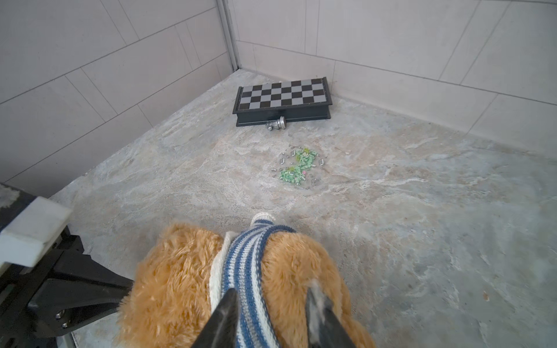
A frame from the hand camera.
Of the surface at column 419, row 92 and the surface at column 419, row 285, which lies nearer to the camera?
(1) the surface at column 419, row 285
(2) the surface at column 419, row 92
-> (1)
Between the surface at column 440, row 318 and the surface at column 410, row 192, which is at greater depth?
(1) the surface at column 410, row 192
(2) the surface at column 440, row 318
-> (1)
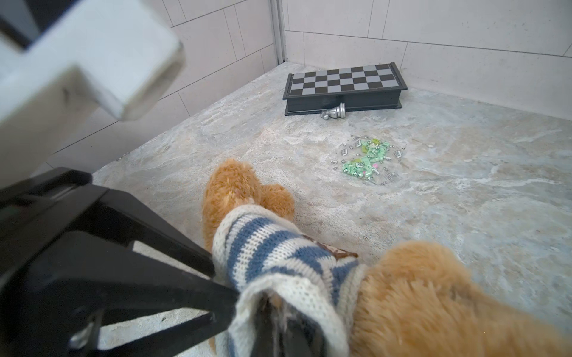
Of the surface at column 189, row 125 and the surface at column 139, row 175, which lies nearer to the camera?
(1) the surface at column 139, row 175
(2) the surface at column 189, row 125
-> (1)
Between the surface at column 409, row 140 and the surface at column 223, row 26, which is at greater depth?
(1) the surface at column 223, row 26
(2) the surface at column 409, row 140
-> (1)
